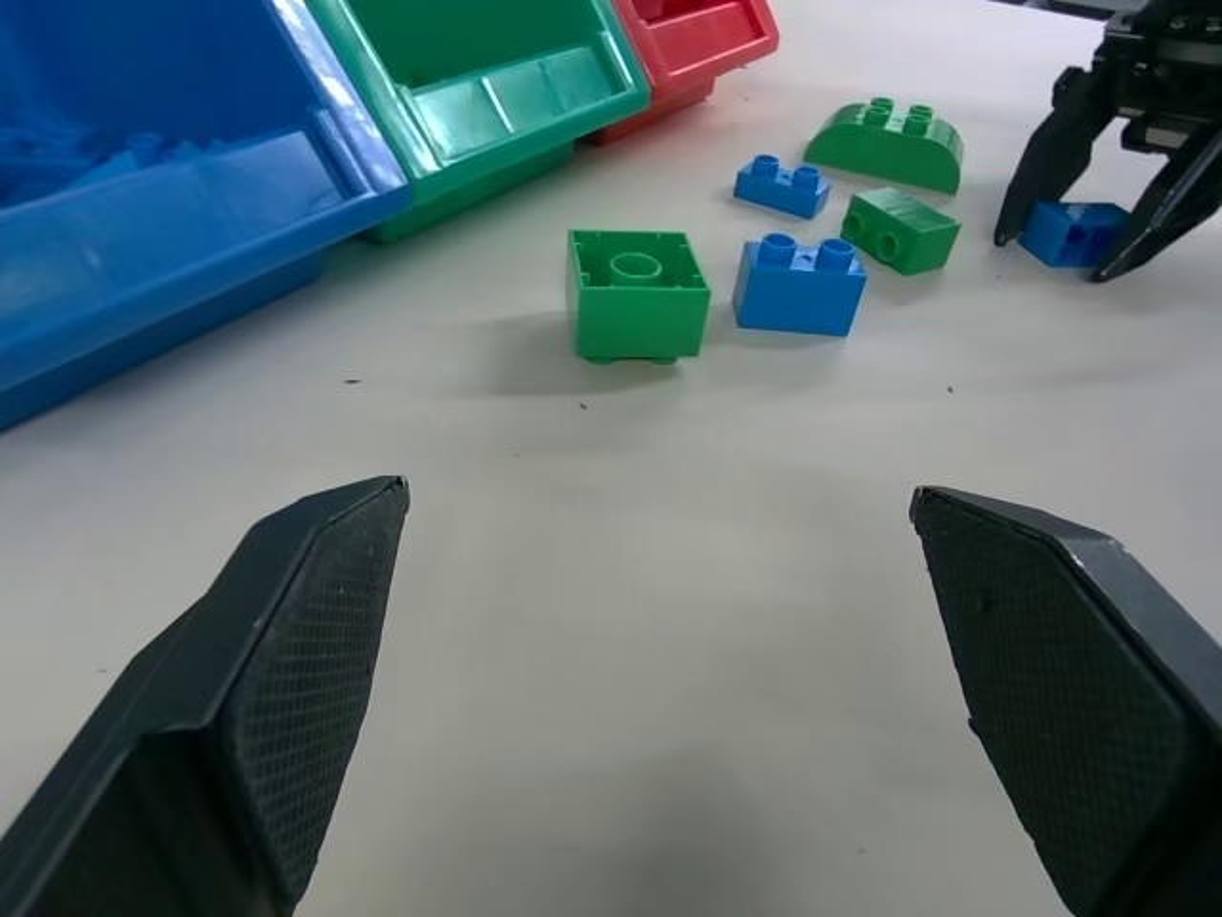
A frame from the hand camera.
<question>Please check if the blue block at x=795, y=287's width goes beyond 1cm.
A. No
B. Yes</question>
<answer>B.</answer>
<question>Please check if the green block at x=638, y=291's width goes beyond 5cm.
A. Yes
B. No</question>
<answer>B.</answer>
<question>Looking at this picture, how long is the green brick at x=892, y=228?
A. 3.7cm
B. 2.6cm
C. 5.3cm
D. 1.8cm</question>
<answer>A.</answer>
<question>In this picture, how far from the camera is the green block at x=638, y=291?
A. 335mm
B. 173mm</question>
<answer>B.</answer>
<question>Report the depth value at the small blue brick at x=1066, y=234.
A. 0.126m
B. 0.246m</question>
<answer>B.</answer>
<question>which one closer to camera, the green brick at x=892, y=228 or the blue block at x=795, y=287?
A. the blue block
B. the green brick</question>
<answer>A.</answer>
